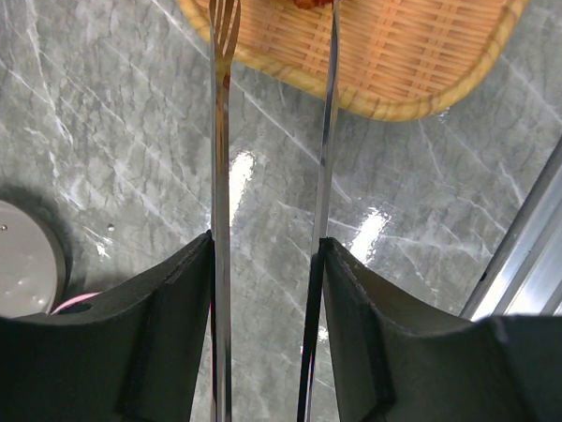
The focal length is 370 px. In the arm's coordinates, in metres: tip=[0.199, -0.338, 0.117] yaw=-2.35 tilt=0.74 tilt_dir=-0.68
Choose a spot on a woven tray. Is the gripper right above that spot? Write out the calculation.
Woven tray: pixel (425, 35)
Going straight down, the gripper lands at: (289, 203)
Offset right in the picture ≈ 0.080 m
Offset up in the picture ≈ 0.104 m
Picture right, in the arm's axes = (cos(yaw), sin(yaw)) = (cos(-2.35), sin(-2.35)) = (-0.703, -0.711)
Picture up, in the arm's axes = (-sin(yaw), cos(yaw)) = (0.711, -0.703)
Move = offset right · picture right + offset up · picture up = 0.080 · (-0.703, -0.711) + 0.104 · (0.711, -0.703) = (0.018, -0.130) m
New position = tip + move = (0.199, -0.338) + (0.018, -0.130) = (0.217, -0.468) m
Distance to move = √(0.018² + (-0.130)²) = 0.131 m
Lined up (within 0.02 m)? 0.131 ≥ 0.02, so no
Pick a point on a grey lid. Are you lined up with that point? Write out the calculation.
Grey lid: pixel (25, 272)
Going straight down, the gripper lands at: (289, 203)
Offset right in the picture ≈ -0.201 m
Offset up in the picture ≈ -0.060 m
Picture right, in the arm's axes = (cos(yaw), sin(yaw)) = (cos(-2.35), sin(-2.35)) = (-0.703, -0.711)
Picture up, in the arm's axes = (-sin(yaw), cos(yaw)) = (0.711, -0.703)
Move = offset right · picture right + offset up · picture up = -0.201 · (-0.703, -0.711) + (-0.060) · (0.711, -0.703) = (0.099, 0.185) m
New position = tip + move = (0.199, -0.338) + (0.099, 0.185) = (0.298, -0.153) m
Distance to move = √(0.099² + 0.185²) = 0.210 m
Lined up (within 0.02 m)? 0.210 ≥ 0.02, so no
